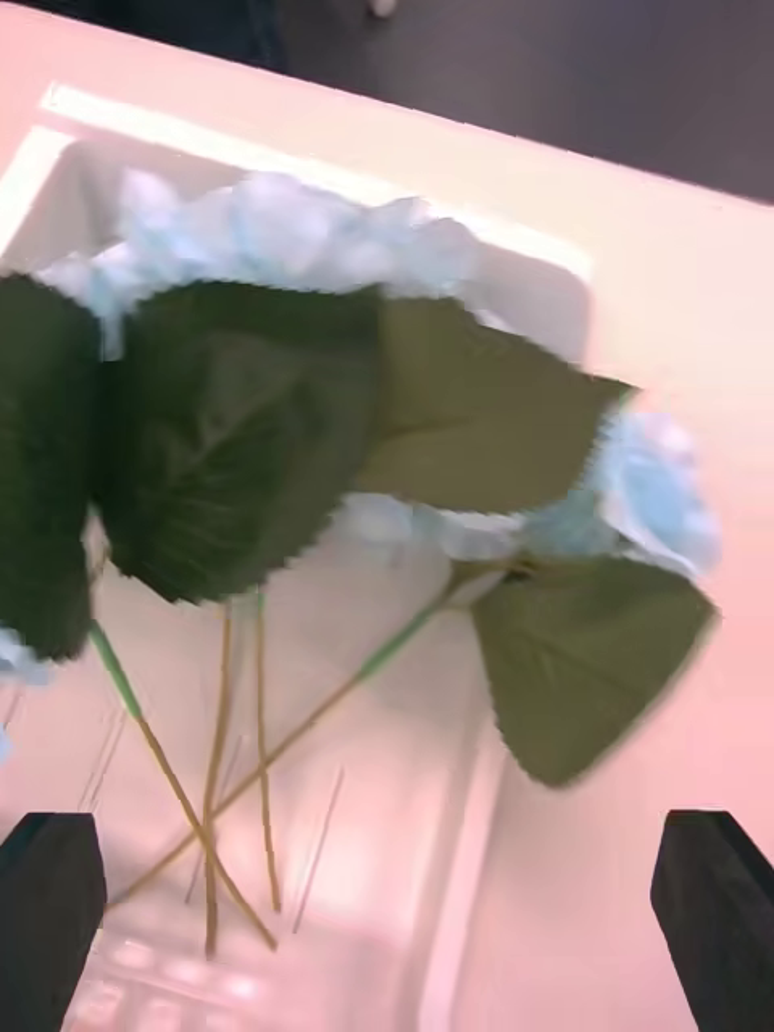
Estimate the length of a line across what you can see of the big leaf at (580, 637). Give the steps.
Physical size ≈ 8.0 cm
Edge pixels: (499, 719), (651, 567)
Size in the image = √((651 - 499)² + (719 - 567)²) = 215 px
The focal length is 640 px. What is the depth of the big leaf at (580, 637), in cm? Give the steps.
Depth = focal length · physical size / size in the image = 640 · 8.0 / 215 = 23.8 cm
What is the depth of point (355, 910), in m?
0.291
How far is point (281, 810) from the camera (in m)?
0.299
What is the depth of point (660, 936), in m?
0.305
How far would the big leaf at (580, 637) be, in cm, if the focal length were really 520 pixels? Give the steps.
Depth = focal length · physical size / size in the image = 520 · 8.0 / 215 = 19.3 cm
